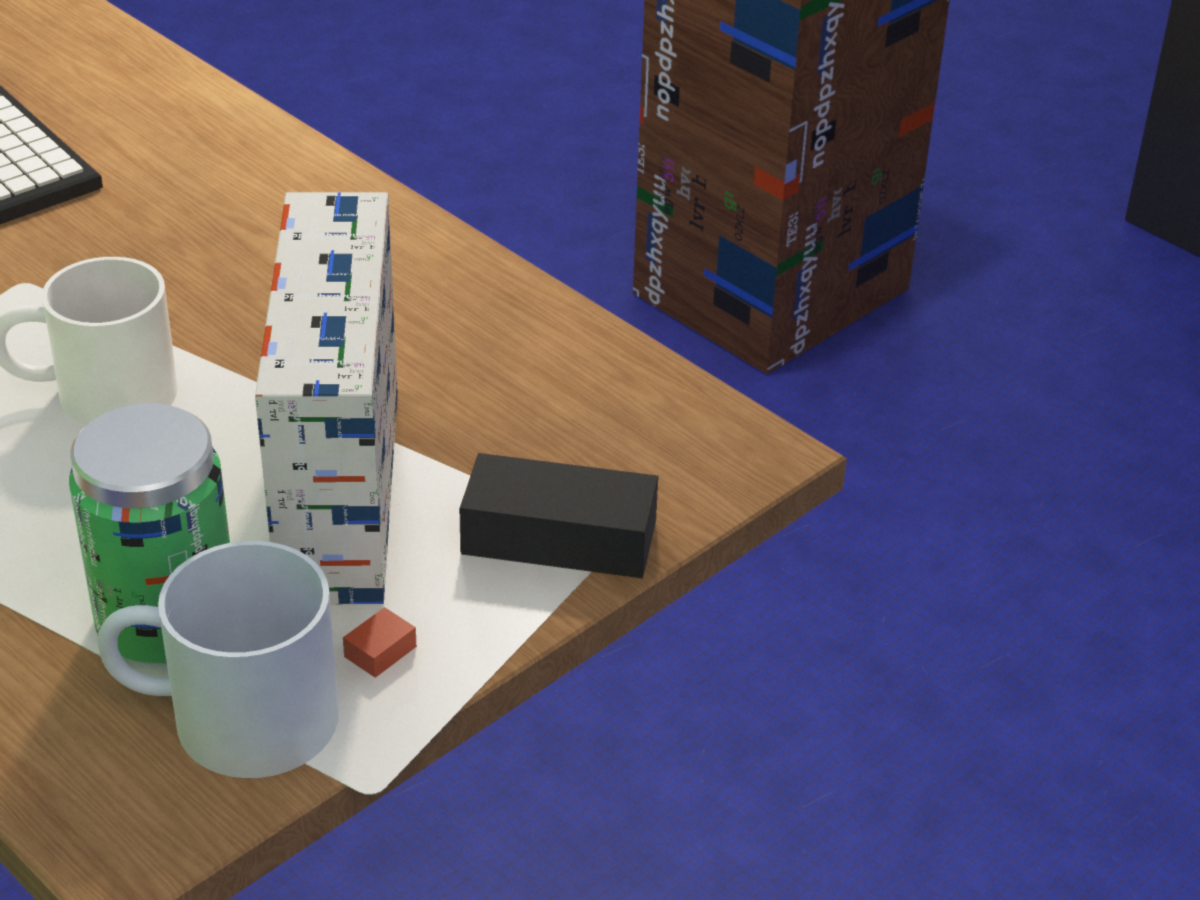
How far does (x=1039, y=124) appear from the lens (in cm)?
340.0

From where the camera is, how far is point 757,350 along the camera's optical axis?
9.340 ft

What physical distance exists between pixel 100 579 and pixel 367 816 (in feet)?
3.809

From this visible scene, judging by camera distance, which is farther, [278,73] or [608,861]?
[278,73]

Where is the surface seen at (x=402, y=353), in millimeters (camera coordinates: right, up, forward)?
(-131, 64, 1387)

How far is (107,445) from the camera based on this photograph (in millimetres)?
1102

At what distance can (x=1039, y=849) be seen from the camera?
7.294ft

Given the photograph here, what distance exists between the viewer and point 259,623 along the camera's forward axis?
114.0cm

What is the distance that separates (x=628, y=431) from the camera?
1.329 m

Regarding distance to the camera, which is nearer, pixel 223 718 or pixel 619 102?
pixel 223 718

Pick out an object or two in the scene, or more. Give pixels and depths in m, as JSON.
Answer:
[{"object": "block", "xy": [558, 515], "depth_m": 1.208}, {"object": "box", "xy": [331, 389], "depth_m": 1.106}]

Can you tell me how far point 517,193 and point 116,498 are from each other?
2.167 m

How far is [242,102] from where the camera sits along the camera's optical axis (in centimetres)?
163.7

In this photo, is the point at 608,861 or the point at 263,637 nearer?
the point at 263,637

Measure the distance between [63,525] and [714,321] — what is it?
1.724m

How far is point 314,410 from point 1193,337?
2096 millimetres

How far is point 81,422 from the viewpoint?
4.334 feet

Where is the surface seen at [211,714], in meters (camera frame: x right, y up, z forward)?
(-0.199, -0.135, 1.069)
